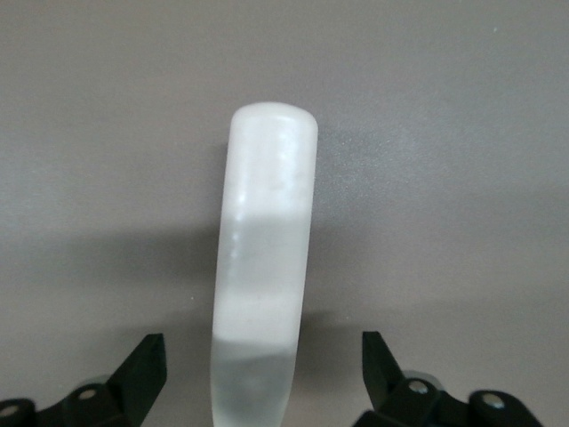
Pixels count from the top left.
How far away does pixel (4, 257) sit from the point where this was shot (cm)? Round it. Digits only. 20
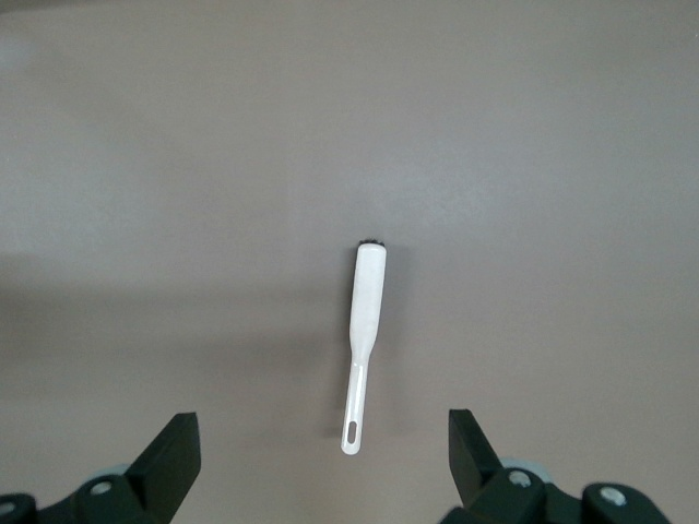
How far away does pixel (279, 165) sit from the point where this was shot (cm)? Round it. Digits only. 60
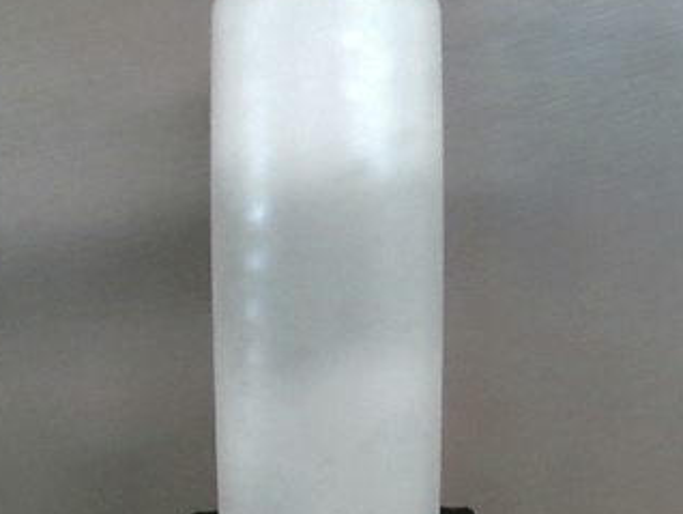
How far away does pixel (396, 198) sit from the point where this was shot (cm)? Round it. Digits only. 13
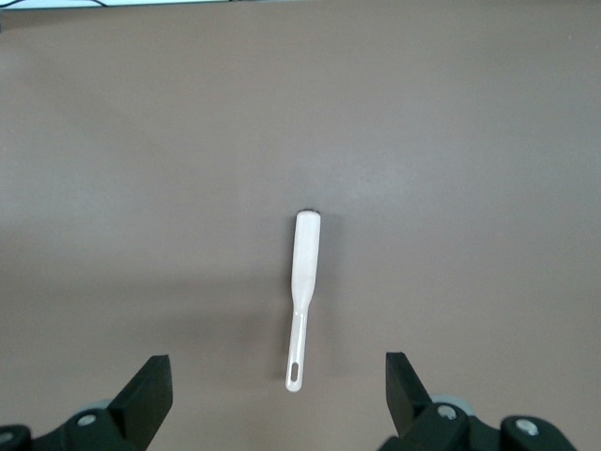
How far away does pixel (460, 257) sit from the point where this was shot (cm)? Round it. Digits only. 61
